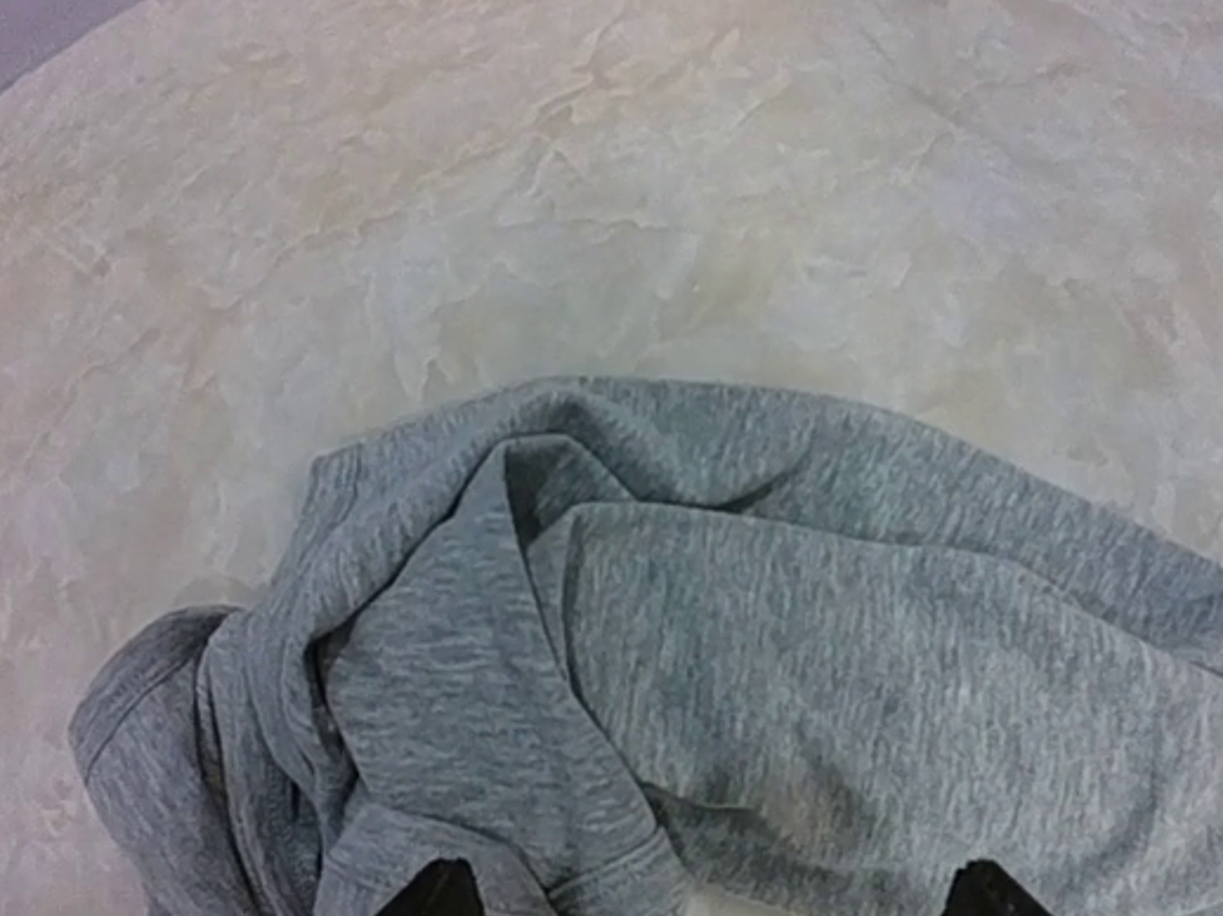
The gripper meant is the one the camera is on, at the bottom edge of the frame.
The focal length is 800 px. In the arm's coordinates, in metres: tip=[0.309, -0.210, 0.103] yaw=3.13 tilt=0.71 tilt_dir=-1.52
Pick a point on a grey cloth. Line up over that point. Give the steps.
Grey cloth: at (607, 640)
Spot straight below the gripper: (732, 826)
Offset right in the picture ≈ -0.025 m
Offset up in the picture ≈ 0.041 m
Picture right, in the arm's axes = (cos(yaw), sin(yaw)) = (cos(3.13), sin(3.13)) = (-1.000, 0.012)
Picture up, in the arm's axes = (-sin(yaw), cos(yaw)) = (-0.012, -1.000)
Move = offset right × picture right + offset up × picture up = -0.025 × (-1.000, 0.012) + 0.041 × (-0.012, -1.000) = (0.025, -0.041) m
Goal = tip + move = (0.309, -0.210) + (0.025, -0.041) = (0.334, -0.251) m
Length of the move = √(0.025² + (-0.041)²) = 0.048 m
Lined up before the move (within 0.02 m)? 0.048 ≥ 0.02, so no
